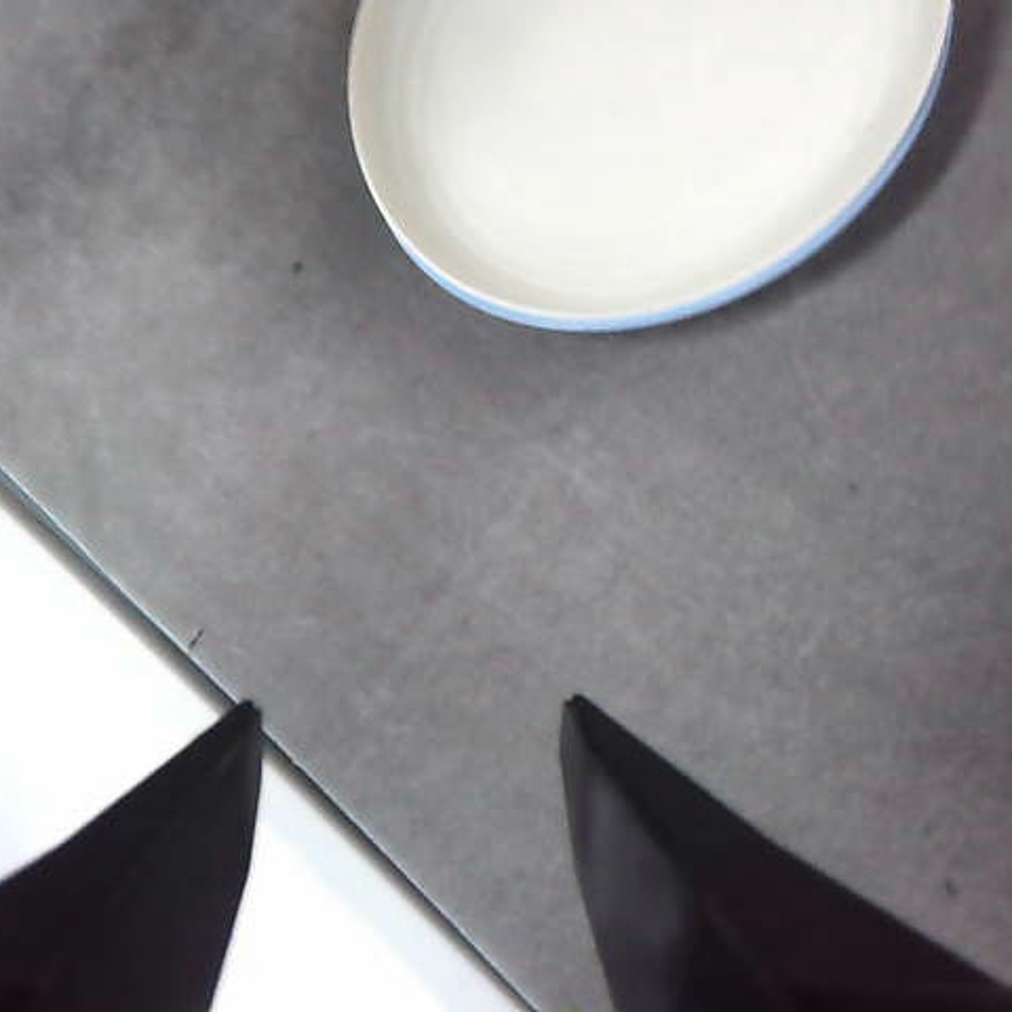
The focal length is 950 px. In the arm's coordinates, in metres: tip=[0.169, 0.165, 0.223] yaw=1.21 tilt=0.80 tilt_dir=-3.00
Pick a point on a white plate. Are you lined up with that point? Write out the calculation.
White plate: at (589, 163)
Spot straight below the gripper: (686, 779)
Offset right in the image ≈ -0.014 m
Offset up in the image ≈ 0.216 m
Image right, in the arm's axes = (cos(yaw), sin(yaw)) = (cos(1.21), sin(1.21)) = (0.353, 0.936)
Image up, in the arm's axes = (-sin(yaw), cos(yaw)) = (-0.936, 0.353)
Move = offset right × image right + offset up × image up = -0.014 × (0.353, 0.936) + 0.216 × (-0.936, 0.353) = (-0.207, 0.063) m
Target = tip + move = (0.169, 0.165) + (-0.207, 0.063) = (-0.038, 0.228) m
Distance to move = √((-0.207)² + 0.063²) = 0.216 m
Lined up (within 0.02 m)? 0.216 ≥ 0.02, so no
